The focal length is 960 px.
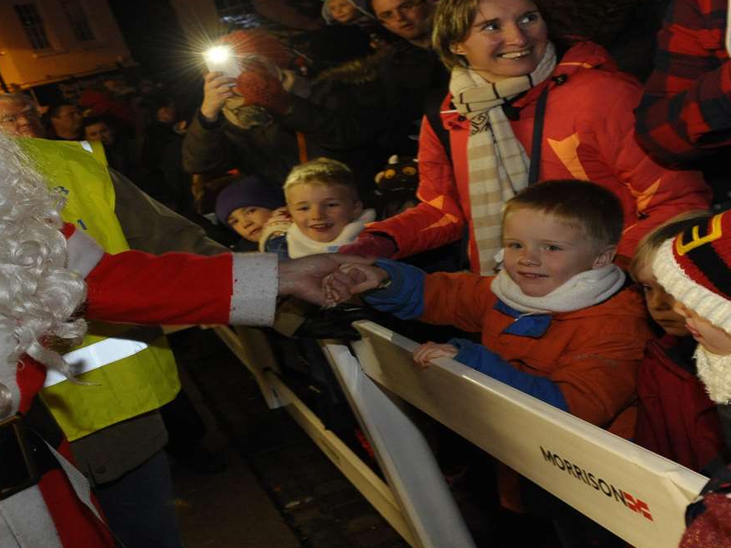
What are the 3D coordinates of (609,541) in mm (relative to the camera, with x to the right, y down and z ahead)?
(637, 706, 2611)

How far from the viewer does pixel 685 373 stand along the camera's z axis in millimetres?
2334

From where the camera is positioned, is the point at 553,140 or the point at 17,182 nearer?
the point at 17,182

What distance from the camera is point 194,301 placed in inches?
102

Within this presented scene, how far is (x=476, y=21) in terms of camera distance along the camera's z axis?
3084 mm

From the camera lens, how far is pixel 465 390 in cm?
219

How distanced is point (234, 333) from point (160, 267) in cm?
354

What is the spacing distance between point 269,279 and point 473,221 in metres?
0.95

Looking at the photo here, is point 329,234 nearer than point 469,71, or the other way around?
point 469,71

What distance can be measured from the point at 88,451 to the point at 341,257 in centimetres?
95

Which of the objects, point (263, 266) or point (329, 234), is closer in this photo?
point (263, 266)

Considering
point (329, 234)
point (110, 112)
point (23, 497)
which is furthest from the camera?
point (110, 112)

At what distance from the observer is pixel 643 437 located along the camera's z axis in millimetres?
2512

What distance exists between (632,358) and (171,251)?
4.45 feet

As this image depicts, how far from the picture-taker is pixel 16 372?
7.17 feet

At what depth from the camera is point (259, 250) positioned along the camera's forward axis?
15.6 ft

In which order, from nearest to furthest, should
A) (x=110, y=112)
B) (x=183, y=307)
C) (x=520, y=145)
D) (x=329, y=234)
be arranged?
(x=183, y=307) → (x=520, y=145) → (x=329, y=234) → (x=110, y=112)

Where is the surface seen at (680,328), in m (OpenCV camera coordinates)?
(0.70, 0.12, 2.24)

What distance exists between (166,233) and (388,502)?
143cm

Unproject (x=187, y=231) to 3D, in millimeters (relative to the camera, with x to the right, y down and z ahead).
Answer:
(-582, -137, 3072)

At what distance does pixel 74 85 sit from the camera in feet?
96.9

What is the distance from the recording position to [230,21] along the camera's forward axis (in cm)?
3009

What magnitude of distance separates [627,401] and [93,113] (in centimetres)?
705
